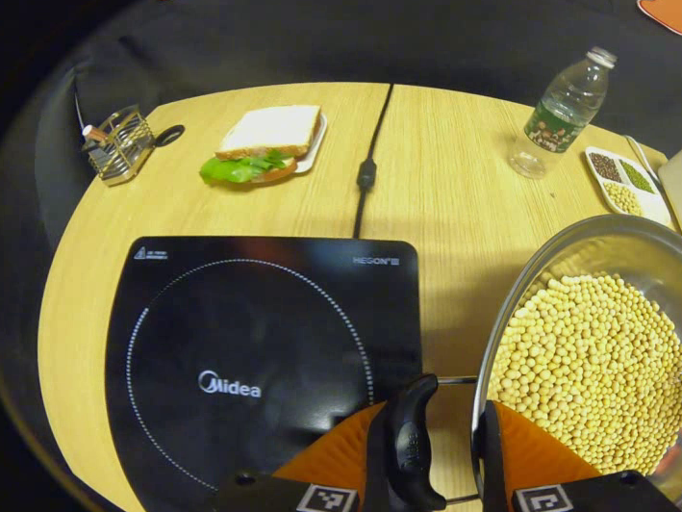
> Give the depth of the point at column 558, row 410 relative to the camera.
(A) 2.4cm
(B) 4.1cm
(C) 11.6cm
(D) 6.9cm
(C)
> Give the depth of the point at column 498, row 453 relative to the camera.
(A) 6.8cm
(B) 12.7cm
(A)
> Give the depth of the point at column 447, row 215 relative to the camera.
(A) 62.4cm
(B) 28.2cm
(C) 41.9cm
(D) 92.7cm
(B)
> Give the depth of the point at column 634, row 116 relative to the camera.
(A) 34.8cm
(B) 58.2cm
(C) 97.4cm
(A)
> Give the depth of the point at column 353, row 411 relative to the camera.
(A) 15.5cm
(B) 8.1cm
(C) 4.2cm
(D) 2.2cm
(A)
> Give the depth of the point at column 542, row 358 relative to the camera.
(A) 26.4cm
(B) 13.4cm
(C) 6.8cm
(B)
